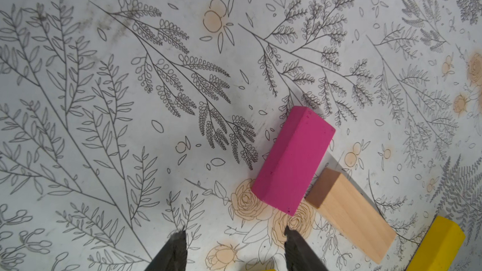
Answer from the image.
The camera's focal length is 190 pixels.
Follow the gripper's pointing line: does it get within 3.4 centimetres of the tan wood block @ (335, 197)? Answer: no
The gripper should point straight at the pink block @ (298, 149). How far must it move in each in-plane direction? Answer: 4.2 centimetres right and 2.4 centimetres up
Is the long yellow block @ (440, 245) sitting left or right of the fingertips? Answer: right
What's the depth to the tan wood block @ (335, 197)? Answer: 13.5 centimetres
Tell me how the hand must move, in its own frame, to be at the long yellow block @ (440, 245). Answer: 20.6 centimetres right, 9.3 centimetres down and 5.8 centimetres forward
